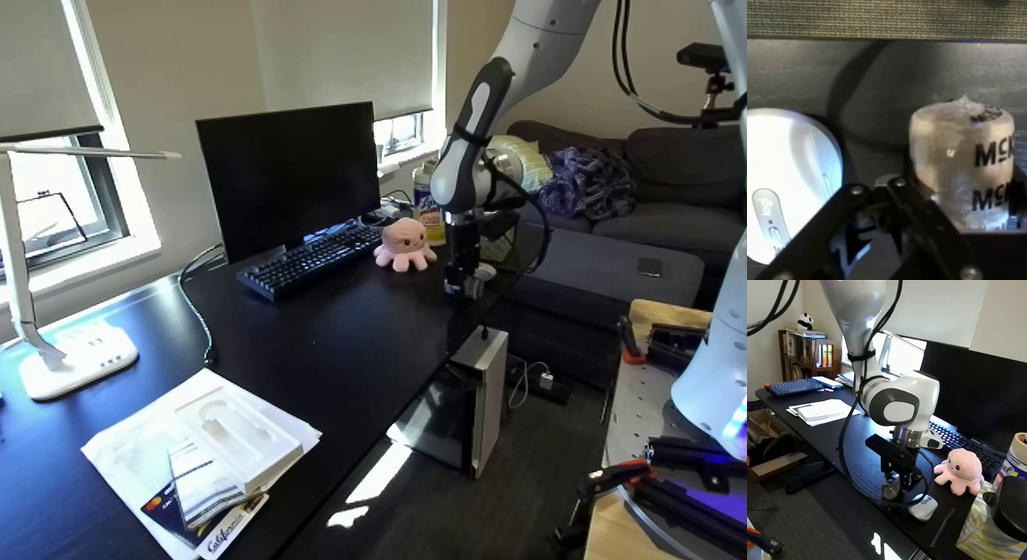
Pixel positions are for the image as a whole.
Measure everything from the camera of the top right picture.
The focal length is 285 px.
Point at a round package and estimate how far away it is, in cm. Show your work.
Pixel: (959, 144)
Opposite edges: (911, 161), (1014, 163)
Size in pixels = √((1014 − 911)² + (163 − 161)²) = 103 px
Real size ≈ 4.8 cm
Distance = focal length × real size / size in pixels = 285 × 4.8 / 103 = 13.3 cm
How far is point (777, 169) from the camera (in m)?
0.135
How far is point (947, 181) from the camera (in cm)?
12.8
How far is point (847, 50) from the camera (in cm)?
15.3
